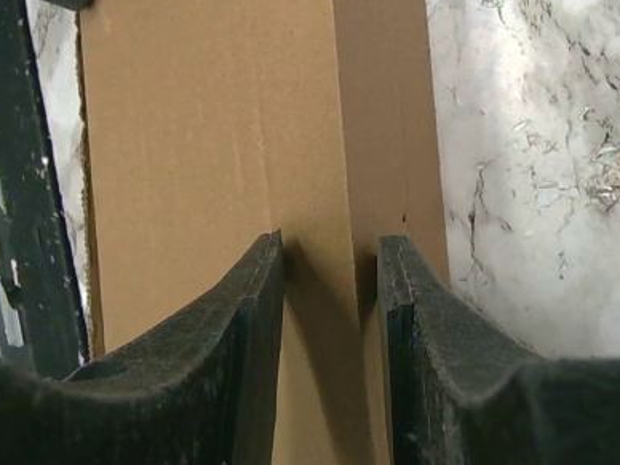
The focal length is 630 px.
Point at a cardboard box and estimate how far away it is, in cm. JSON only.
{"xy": [258, 58], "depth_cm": 15.1}
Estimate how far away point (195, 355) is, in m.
0.079
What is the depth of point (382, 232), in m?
0.150
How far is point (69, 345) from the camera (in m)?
0.285
